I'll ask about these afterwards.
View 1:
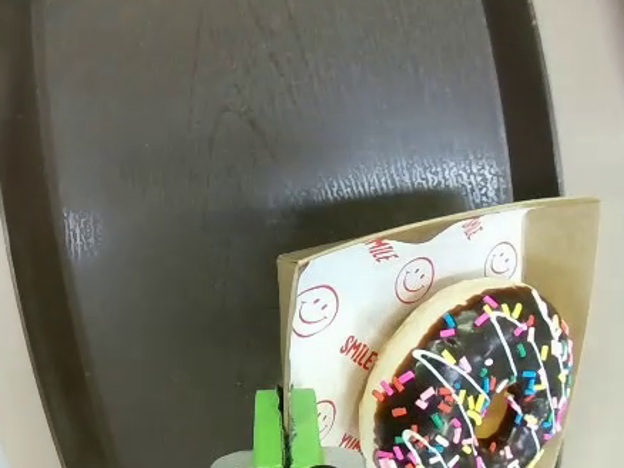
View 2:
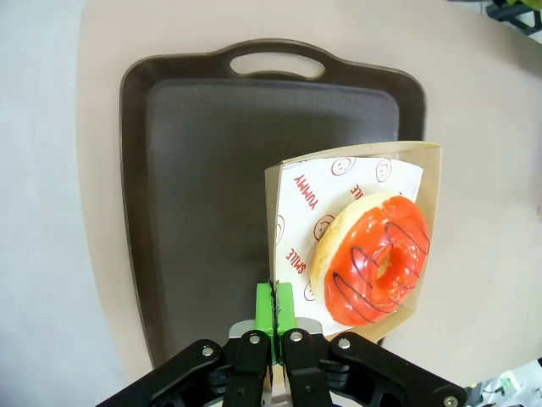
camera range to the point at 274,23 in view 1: 25.2cm.
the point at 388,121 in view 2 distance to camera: 28.2cm.
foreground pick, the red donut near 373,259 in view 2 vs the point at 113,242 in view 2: The red donut near 373,259 in view 2.
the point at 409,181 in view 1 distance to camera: 25.9cm.
